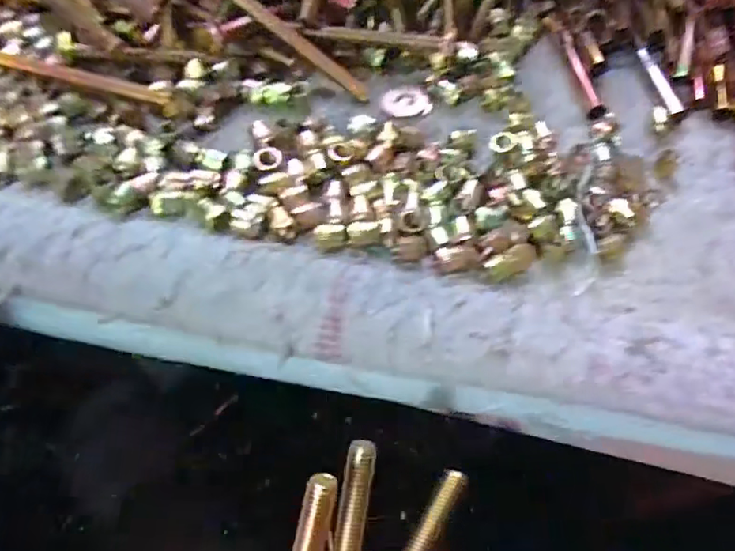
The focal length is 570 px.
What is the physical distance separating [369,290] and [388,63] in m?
0.155

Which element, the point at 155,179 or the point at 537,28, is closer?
the point at 155,179

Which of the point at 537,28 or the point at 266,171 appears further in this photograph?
the point at 537,28

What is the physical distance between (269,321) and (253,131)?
0.108 metres

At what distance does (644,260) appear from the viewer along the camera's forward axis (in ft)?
0.893

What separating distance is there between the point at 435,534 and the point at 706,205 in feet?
0.715

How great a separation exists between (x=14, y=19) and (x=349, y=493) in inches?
12.94

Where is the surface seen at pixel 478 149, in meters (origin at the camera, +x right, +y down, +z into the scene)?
(0.057, -0.065, 0.295)

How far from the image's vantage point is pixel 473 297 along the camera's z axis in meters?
0.247

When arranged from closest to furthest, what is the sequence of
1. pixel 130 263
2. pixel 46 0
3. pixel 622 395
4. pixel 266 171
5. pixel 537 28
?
pixel 622 395 < pixel 130 263 < pixel 266 171 < pixel 46 0 < pixel 537 28

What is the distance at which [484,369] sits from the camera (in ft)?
0.754

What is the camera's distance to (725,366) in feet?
0.761

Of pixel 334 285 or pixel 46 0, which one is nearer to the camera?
pixel 334 285

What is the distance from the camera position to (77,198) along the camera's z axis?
10.49 inches

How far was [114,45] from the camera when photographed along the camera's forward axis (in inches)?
11.98

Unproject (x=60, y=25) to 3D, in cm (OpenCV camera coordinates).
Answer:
(-16.7, -13.6, 31.8)

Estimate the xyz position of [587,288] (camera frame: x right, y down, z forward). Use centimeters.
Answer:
(10.1, 0.6, 26.0)

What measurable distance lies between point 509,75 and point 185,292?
8.64 inches

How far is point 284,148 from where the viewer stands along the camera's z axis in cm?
29.0

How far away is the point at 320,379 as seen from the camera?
0.807ft

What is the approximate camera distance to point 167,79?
31.5 centimetres

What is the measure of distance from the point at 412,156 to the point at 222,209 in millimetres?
98

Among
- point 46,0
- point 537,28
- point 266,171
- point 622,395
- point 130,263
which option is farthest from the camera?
point 537,28
